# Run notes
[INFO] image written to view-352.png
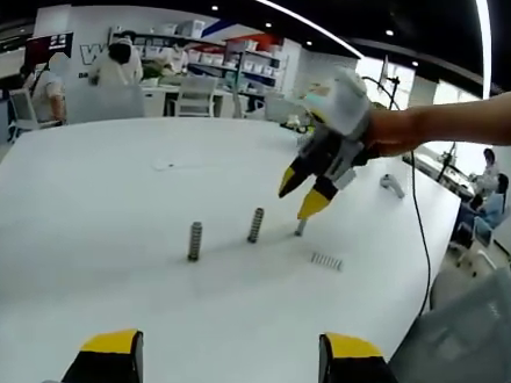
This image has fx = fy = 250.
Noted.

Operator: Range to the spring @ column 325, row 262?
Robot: 0.376 meters
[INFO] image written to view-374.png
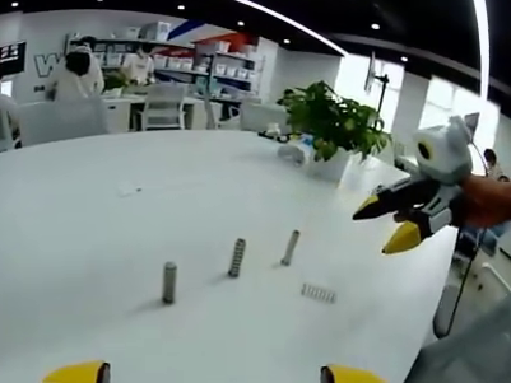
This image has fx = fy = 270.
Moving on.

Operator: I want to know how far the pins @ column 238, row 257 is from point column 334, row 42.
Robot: 6.533 meters
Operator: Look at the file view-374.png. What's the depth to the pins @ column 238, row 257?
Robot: 0.346 meters
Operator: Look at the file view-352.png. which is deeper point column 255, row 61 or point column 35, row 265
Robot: point column 255, row 61
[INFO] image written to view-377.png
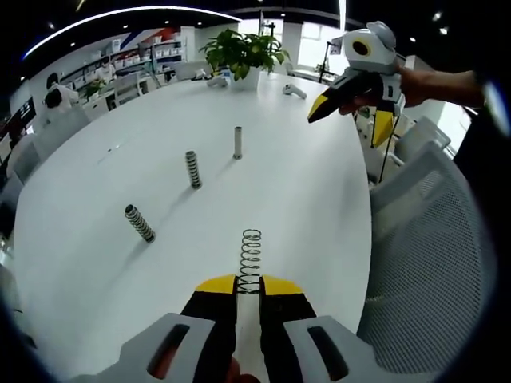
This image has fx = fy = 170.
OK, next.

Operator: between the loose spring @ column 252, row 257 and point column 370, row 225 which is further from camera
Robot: point column 370, row 225
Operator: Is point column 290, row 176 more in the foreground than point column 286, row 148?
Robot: yes
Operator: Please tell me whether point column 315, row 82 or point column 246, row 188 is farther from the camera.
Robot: point column 315, row 82
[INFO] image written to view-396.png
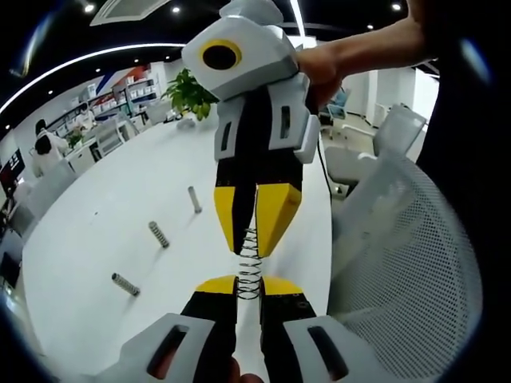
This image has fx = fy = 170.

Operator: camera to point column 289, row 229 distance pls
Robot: 0.282 meters
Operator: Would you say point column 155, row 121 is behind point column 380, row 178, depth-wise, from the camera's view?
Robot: yes
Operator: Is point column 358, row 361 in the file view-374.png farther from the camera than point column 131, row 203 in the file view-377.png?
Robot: yes
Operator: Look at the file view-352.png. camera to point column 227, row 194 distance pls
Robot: 0.509 meters
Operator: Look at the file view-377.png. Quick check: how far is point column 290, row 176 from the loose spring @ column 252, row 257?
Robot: 0.153 meters
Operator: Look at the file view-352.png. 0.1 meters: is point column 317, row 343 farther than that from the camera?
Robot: yes
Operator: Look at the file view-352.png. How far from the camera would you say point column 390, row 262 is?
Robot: 0.419 meters
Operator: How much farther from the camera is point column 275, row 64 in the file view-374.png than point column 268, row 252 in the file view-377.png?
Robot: 6.612 meters
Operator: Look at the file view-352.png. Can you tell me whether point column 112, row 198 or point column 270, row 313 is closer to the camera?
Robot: point column 270, row 313
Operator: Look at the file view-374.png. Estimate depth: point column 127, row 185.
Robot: 0.569 meters
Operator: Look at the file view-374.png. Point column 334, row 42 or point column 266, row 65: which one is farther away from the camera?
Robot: point column 266, row 65
